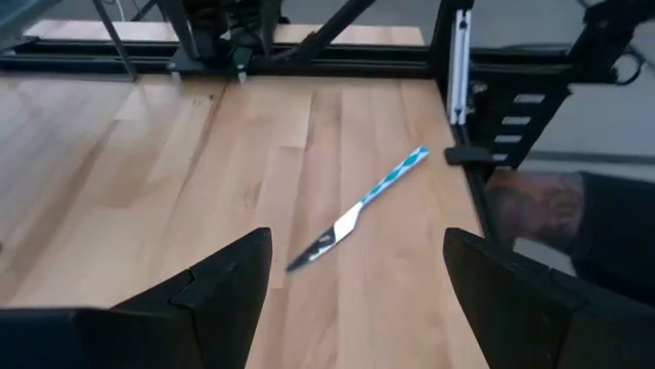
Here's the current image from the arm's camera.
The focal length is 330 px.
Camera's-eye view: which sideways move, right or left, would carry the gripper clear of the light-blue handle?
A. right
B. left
B
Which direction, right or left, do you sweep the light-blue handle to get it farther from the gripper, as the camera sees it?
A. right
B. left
A
